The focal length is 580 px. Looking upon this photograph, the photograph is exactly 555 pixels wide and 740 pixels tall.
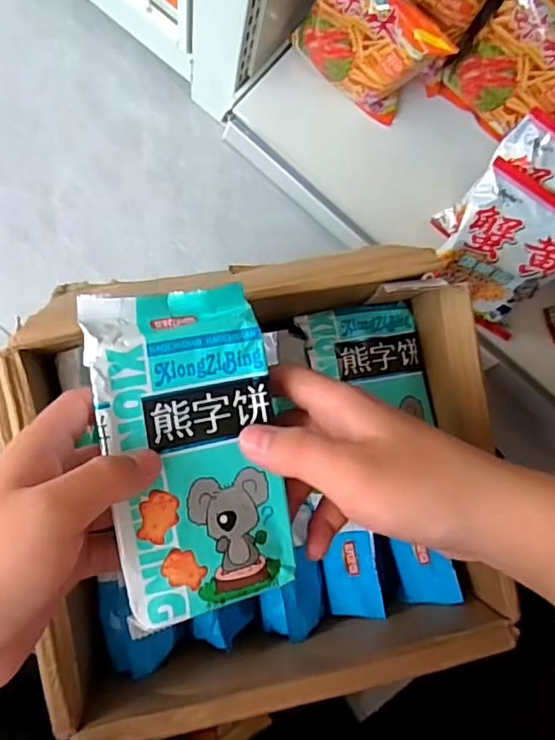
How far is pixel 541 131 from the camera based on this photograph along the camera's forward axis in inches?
20.57

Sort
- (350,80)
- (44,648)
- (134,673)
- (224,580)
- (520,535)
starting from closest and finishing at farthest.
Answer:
(520,535) → (224,580) → (44,648) → (134,673) → (350,80)

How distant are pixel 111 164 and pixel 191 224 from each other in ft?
0.386

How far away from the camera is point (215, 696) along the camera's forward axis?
0.350 metres

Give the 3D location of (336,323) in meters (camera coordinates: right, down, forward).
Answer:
(0.041, -0.032, 0.407)

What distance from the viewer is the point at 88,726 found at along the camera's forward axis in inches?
13.09

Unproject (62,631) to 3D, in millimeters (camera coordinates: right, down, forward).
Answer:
(-122, 148, 338)

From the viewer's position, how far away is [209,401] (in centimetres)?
29.3

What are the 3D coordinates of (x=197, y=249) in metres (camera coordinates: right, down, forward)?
(-0.098, -0.149, 0.709)

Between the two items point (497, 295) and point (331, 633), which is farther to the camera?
point (497, 295)

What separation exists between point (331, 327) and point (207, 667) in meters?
0.234

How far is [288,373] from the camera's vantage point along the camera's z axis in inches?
12.46

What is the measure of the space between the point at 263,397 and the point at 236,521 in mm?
63

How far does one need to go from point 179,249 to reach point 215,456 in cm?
45.9

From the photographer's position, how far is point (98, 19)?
68.7 centimetres

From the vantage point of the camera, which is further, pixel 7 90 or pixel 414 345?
pixel 7 90

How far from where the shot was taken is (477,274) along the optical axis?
574 mm

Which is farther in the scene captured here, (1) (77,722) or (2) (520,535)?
(1) (77,722)

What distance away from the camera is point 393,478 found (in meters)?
0.253

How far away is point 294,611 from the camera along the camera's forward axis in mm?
396

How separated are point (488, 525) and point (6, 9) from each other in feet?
2.511

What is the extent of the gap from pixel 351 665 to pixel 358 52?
505 mm

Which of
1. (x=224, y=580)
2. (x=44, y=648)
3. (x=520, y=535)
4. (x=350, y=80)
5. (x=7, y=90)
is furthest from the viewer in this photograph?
(x=7, y=90)
